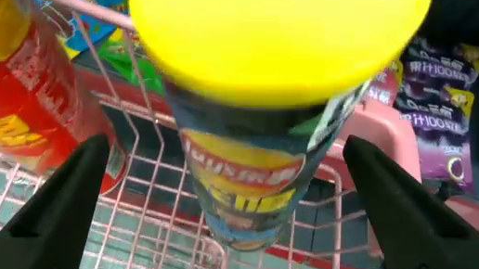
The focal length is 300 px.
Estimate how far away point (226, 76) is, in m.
0.069
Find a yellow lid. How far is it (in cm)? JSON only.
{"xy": [266, 46], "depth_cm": 6.9}
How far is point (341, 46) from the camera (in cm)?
6.5
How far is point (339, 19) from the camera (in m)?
0.067
